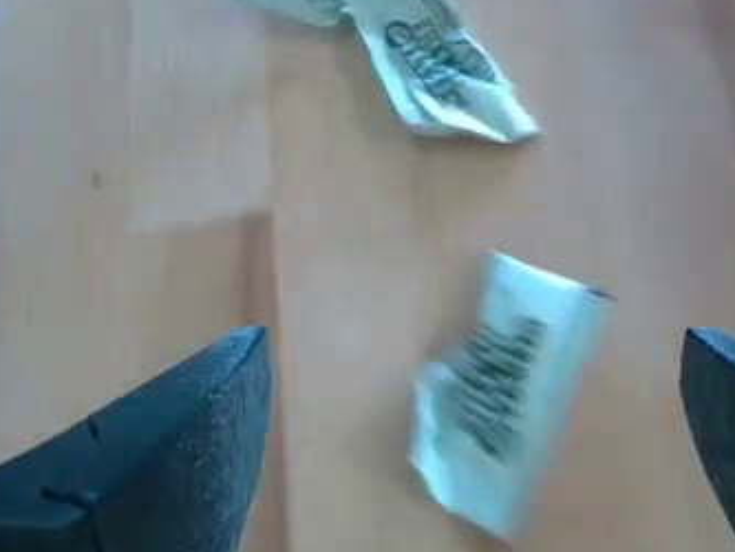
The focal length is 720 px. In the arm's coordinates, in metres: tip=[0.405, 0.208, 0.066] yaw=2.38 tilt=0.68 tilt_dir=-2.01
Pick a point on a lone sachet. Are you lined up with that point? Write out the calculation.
Lone sachet: pixel (506, 391)
Spot straight below the gripper: (526, 382)
Offset right in the picture ≈ -0.004 m
Offset up in the picture ≈ -0.003 m
Picture right, in the arm's axes = (cos(yaw), sin(yaw)) = (cos(2.38), sin(2.38)) = (-0.724, 0.690)
Picture up, in the arm's axes = (-sin(yaw), cos(yaw)) = (-0.690, -0.724)
Move = offset right * picture right + offset up * picture up = -0.004 * (-0.724, 0.690) + (-0.003) * (-0.690, -0.724) = (0.005, -0.001) m
Target = tip + move = (0.405, 0.208) + (0.005, -0.001) = (0.410, 0.207) m
Distance to move = sqrt(0.005^2 + (-0.001)^2) = 0.005 m
Lined up (within 0.02 m)? 0.005 < 0.02, so yes
